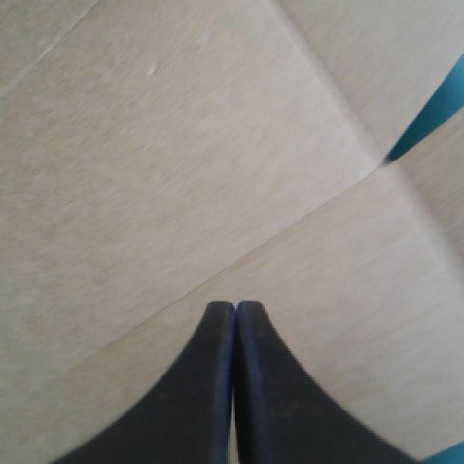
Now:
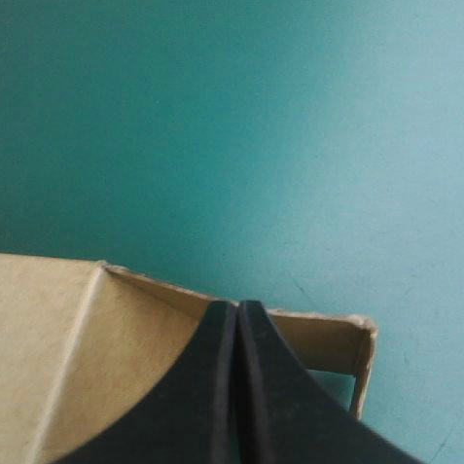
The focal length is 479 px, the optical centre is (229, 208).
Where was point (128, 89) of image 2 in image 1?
out of view
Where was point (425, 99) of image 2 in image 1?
out of view
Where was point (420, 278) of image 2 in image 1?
out of view
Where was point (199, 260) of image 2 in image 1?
out of view
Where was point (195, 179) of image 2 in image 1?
out of view
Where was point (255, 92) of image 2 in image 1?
out of view
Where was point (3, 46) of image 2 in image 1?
out of view
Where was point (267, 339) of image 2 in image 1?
on the gripper
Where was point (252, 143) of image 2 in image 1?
out of view
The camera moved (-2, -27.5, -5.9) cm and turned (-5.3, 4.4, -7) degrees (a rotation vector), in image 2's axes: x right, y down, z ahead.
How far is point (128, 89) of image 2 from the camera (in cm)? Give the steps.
In image 1: out of view, so can't triangulate
Depth ~ 41.4 cm
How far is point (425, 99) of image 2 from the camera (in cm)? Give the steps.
In image 1: out of view, so can't triangulate
Depth ~ 35.9 cm
